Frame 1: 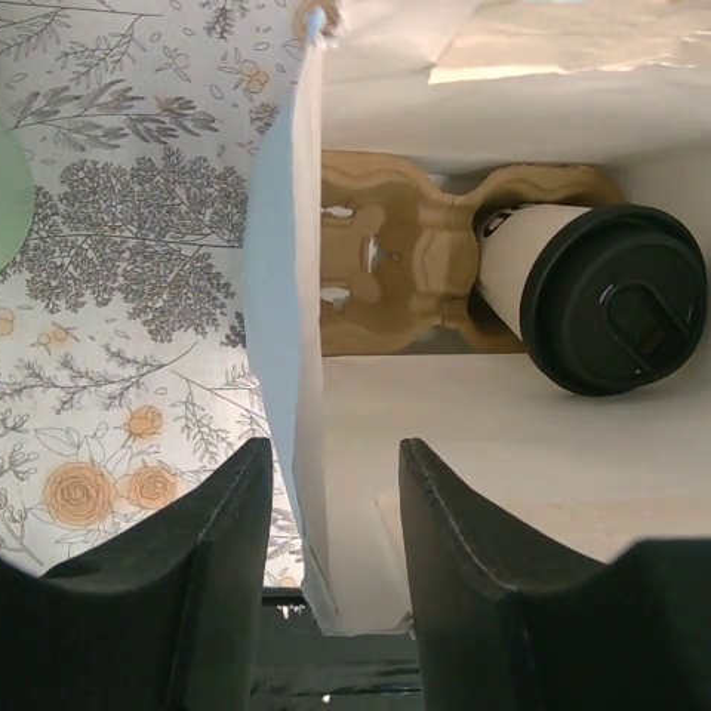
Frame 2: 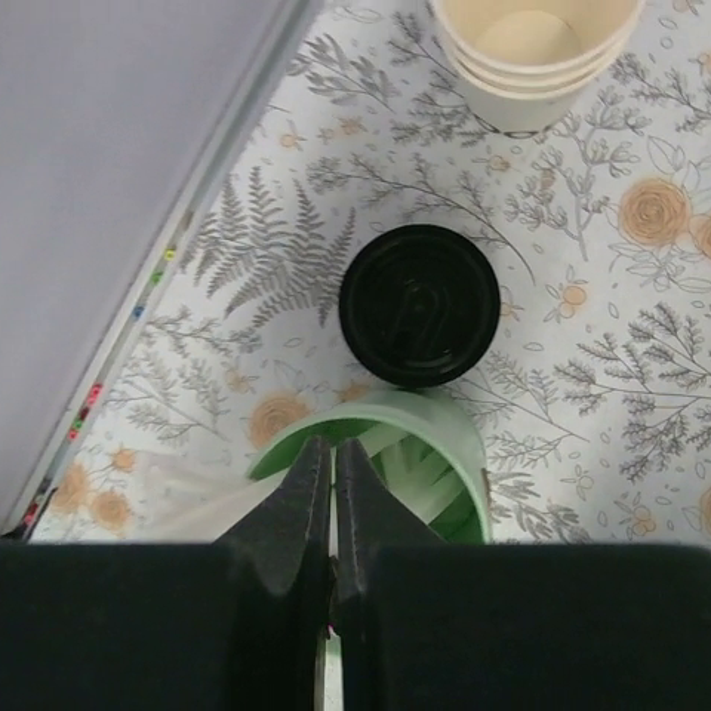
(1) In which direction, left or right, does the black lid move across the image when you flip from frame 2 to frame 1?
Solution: right
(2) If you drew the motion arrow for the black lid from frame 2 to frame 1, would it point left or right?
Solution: right
